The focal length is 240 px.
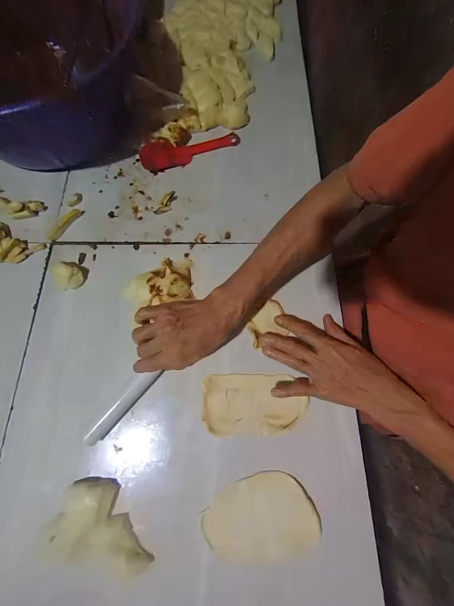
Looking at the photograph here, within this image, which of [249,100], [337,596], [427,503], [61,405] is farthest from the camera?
[249,100]

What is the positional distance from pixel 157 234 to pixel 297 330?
0.959ft

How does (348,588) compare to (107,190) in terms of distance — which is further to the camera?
(107,190)

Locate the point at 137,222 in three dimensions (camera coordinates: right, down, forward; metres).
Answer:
(-0.163, -0.146, 0.429)

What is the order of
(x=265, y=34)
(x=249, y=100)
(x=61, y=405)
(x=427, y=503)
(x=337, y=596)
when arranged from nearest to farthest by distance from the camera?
(x=337, y=596), (x=427, y=503), (x=61, y=405), (x=249, y=100), (x=265, y=34)

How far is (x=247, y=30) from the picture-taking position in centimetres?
57.7

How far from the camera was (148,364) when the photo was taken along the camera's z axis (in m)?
0.31

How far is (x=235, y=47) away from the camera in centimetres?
57.1

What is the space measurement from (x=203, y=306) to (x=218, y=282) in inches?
3.86

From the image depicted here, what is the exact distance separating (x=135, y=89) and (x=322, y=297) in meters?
0.49

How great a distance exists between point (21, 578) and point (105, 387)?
244 millimetres

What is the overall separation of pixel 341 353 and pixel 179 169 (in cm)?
43.8

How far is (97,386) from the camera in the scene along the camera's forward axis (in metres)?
0.46

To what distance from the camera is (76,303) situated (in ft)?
1.48

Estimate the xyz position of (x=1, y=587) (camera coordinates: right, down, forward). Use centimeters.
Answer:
(-27.3, 34.3, 28.4)

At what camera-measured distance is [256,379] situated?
0.35 m

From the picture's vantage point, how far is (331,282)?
14.98 inches

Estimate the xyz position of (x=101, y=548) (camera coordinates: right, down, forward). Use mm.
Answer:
(-150, 294, 282)

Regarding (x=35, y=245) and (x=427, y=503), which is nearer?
(x=427, y=503)

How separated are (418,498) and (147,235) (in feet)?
1.94

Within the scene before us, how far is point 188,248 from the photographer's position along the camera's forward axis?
1.364 ft

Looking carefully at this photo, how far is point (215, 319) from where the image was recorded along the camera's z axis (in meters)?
0.29

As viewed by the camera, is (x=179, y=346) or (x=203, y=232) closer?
(x=179, y=346)
